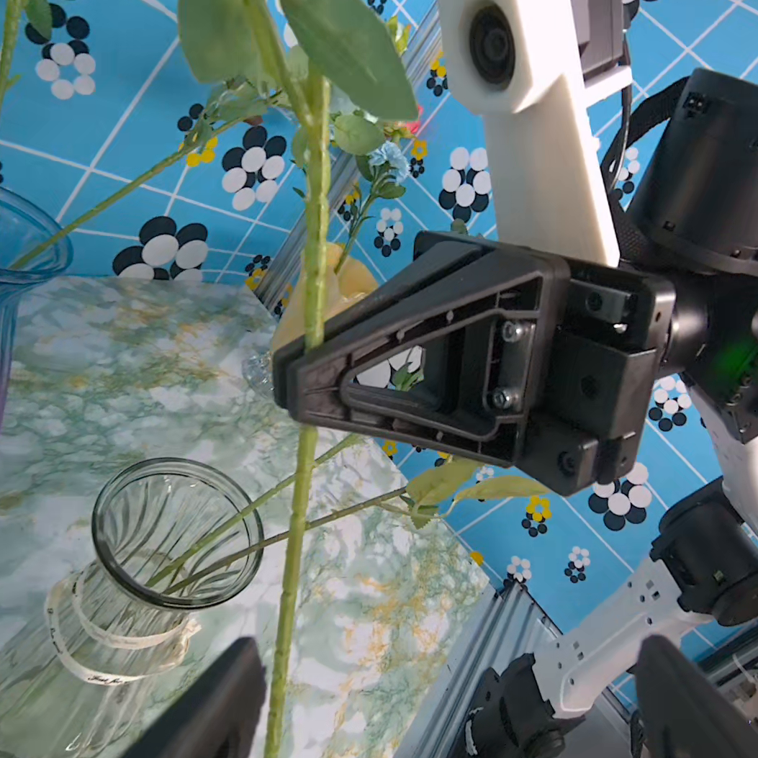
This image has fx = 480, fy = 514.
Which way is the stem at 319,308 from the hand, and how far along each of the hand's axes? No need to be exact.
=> 3 cm left, 5 cm up, 6 cm forward
